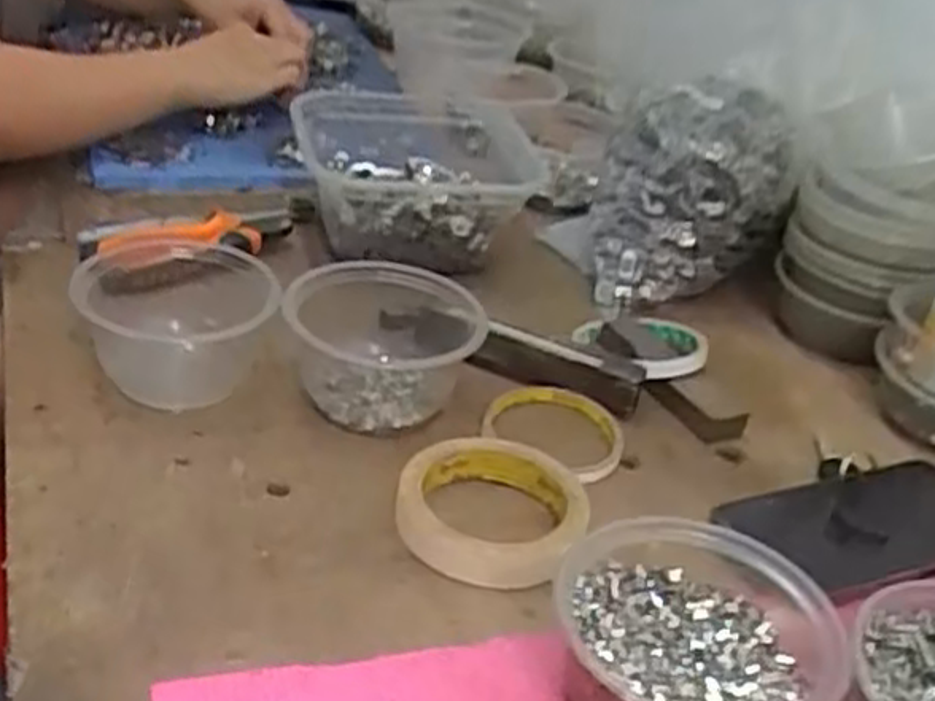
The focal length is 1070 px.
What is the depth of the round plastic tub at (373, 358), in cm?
63.4
